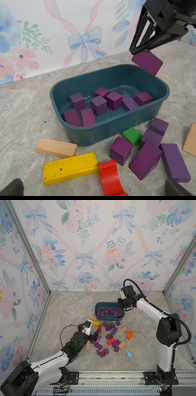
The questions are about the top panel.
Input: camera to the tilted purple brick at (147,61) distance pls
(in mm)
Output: roughly 286 millimetres
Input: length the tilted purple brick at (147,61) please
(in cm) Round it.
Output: roughly 5 centimetres
